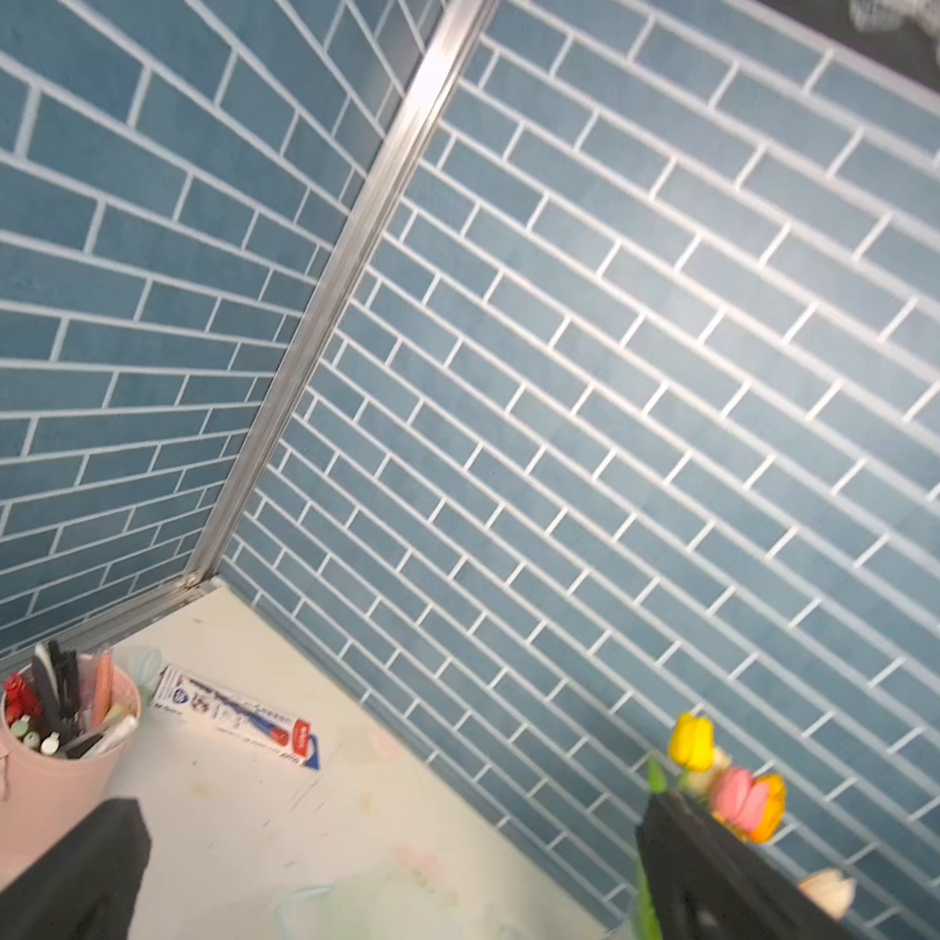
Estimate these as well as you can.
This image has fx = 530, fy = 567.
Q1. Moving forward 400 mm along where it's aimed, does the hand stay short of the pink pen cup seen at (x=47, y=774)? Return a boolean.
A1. False

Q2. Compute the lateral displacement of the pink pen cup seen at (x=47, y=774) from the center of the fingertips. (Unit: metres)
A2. Maybe 0.236 m left.

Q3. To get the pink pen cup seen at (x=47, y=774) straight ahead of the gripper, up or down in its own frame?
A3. Shift down.

